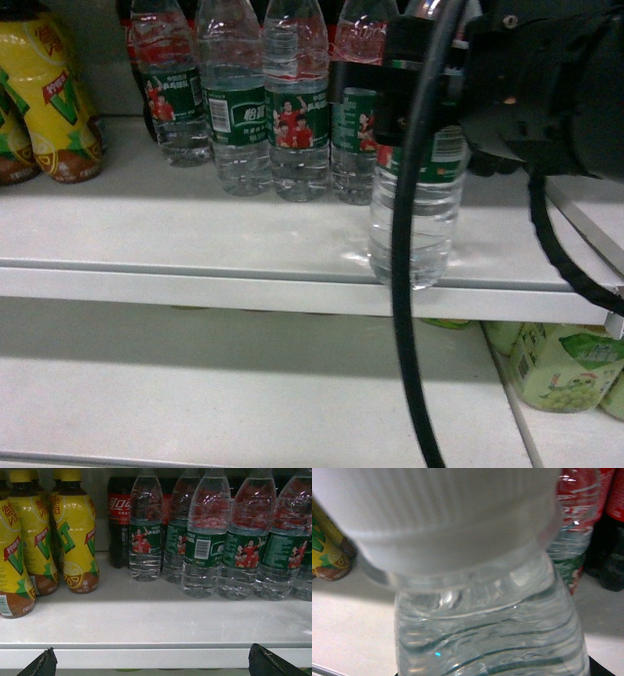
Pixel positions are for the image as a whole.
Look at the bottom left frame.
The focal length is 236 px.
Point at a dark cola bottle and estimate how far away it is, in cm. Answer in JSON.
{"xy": [118, 525], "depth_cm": 49.0}
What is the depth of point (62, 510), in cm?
35.9
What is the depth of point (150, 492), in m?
0.407
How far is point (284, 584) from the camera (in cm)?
39.4
